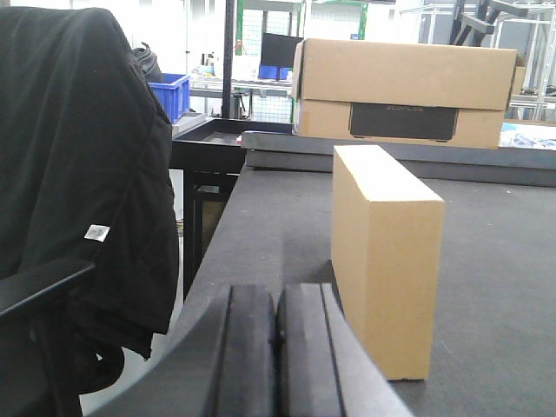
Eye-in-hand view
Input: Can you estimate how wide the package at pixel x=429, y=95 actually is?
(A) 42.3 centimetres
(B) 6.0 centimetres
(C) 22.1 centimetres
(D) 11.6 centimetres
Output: (C)
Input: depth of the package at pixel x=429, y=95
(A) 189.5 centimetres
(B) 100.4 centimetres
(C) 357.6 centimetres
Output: (B)
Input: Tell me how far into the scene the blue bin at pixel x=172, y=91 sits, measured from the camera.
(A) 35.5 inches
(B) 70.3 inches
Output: (B)
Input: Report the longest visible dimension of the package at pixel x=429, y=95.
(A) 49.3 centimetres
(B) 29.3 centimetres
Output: (A)
